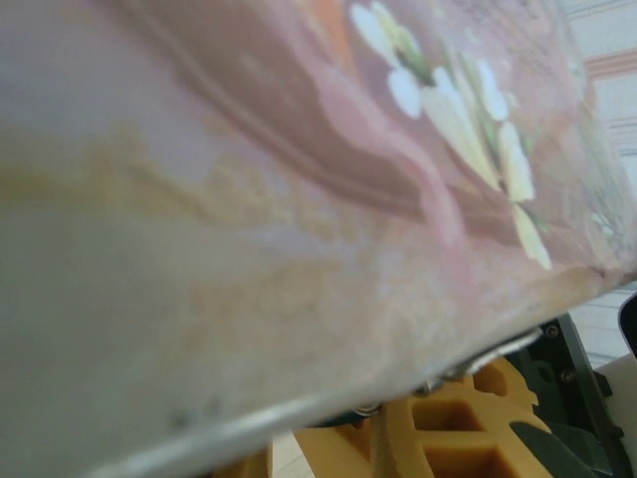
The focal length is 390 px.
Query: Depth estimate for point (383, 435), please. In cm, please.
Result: Roughly 6.1 cm
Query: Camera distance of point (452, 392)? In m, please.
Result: Roughly 0.069 m
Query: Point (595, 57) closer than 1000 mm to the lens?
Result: Yes
